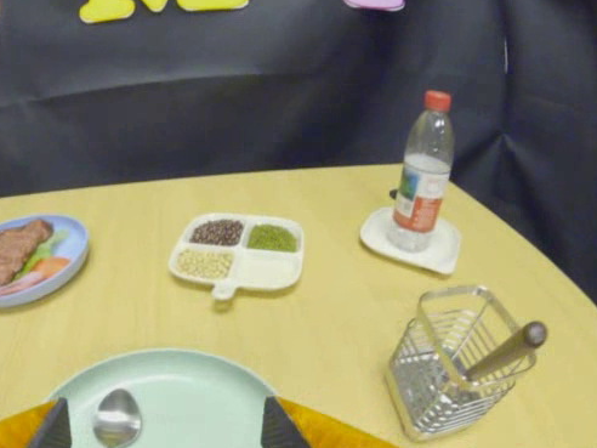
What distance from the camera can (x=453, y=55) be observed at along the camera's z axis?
0.868 metres

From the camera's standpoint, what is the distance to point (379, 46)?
0.841m

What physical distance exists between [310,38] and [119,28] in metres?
0.411

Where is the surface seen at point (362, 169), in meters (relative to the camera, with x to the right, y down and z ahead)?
(0.140, -0.130, 0.819)

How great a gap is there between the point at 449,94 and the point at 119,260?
35.79 inches

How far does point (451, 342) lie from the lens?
1.093 feet

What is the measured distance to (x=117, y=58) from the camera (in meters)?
0.670

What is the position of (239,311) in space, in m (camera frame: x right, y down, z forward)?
(-0.058, 0.104, 0.394)

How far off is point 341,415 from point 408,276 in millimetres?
235

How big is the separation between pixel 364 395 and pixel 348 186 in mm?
485

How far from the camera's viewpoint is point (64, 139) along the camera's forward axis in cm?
69.9

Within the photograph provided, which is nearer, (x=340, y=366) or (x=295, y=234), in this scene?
(x=340, y=366)

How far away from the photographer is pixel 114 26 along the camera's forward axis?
634mm

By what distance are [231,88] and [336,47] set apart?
0.902 feet

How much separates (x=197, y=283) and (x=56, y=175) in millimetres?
541

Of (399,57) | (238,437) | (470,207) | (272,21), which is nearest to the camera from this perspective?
(238,437)

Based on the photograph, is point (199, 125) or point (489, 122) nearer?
point (199, 125)

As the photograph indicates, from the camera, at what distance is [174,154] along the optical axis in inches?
32.07

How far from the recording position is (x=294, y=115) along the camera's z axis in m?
0.868

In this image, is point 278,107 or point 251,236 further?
point 278,107

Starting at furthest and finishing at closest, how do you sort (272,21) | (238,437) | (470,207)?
1. (272,21)
2. (470,207)
3. (238,437)

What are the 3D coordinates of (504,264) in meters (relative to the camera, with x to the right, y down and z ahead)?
(0.306, 0.059, 0.503)

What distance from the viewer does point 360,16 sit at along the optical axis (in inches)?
31.18
